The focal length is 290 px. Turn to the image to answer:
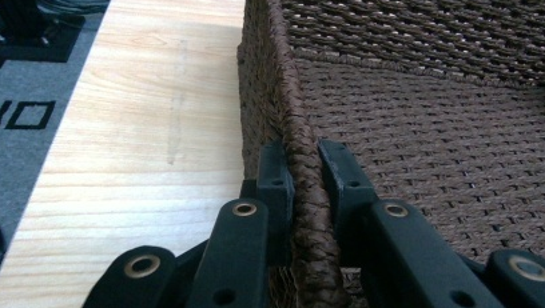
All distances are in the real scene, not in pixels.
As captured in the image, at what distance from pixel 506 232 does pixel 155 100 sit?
289mm

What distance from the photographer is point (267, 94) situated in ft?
0.52

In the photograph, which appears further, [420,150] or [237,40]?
[237,40]

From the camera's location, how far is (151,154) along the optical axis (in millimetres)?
210

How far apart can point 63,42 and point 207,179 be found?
4.133 feet

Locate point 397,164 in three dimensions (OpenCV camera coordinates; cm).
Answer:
(9.8, 0.8, 22.7)

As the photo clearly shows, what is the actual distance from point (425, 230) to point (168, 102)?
223mm

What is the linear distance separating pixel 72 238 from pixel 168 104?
0.12 meters

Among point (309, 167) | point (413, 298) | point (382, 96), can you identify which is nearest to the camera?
point (413, 298)

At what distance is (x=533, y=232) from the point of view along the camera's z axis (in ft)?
0.70

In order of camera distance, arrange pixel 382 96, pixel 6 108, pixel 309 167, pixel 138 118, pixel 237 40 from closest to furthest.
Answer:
pixel 309 167 → pixel 138 118 → pixel 382 96 → pixel 237 40 → pixel 6 108

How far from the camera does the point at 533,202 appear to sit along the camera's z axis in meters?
0.23

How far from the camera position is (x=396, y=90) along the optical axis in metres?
0.28

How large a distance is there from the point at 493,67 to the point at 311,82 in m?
0.21

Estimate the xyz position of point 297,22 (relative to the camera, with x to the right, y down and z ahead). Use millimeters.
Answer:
(22, -120, 262)

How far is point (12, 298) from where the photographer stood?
0.14 m

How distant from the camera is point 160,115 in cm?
23.3

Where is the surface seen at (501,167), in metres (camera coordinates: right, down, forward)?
(0.200, 0.012, 0.249)

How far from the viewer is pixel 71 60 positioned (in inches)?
42.19

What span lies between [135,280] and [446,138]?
0.28 metres

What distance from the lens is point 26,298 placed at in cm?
14.6

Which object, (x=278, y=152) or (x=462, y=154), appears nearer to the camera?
(x=278, y=152)

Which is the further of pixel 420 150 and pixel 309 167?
pixel 420 150
